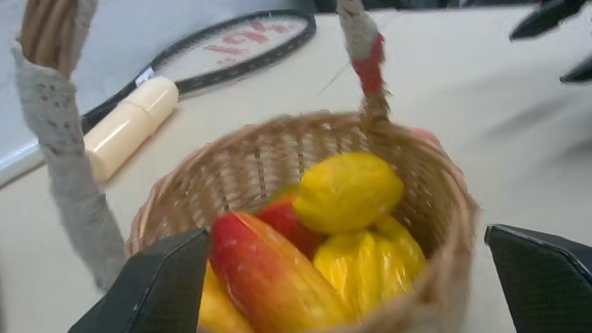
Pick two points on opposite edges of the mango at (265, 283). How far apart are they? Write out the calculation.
Actual size ≈ 4.4 cm
Opposite edges: (237, 307), (301, 254)
Apparent size = √((301 - 237)² + (307 - 254)²) = 83 px
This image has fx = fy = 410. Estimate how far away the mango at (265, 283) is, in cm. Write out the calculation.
Depth = focal length · actual size / apparent size = 410 · 4.4 / 83 = 21.7 cm
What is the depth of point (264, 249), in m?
0.215
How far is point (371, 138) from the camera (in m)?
0.260
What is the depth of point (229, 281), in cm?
21.6
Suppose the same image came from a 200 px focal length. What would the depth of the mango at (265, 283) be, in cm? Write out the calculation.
Depth = focal length · actual size / apparent size = 200 · 4.4 / 83 = 10.6 cm
